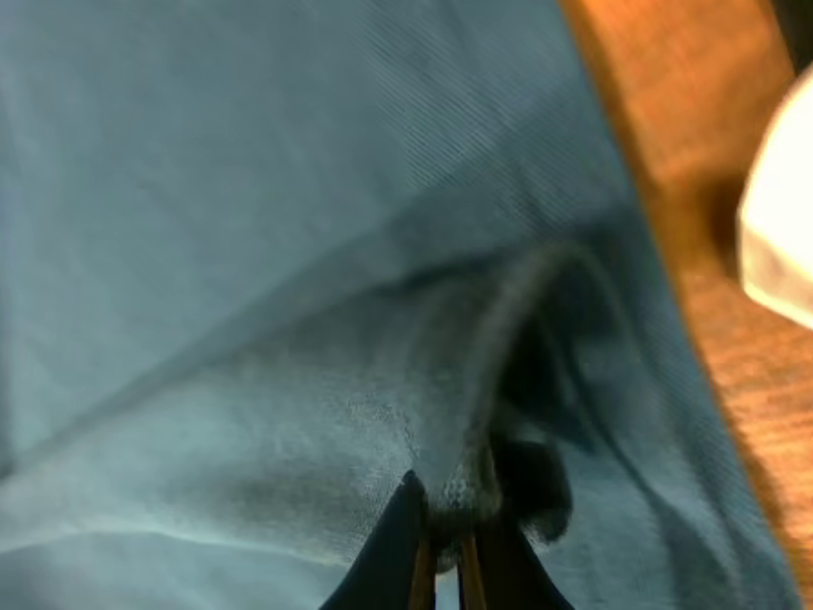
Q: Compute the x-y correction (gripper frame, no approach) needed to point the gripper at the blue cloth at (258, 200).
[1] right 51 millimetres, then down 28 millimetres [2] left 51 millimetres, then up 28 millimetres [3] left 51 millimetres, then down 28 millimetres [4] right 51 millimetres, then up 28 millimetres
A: 2
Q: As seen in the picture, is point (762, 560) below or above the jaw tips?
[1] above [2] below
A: 2
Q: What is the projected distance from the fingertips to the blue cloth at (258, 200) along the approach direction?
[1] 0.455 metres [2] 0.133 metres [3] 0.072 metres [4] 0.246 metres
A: 3
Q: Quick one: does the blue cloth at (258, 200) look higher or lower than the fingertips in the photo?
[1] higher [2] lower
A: 1
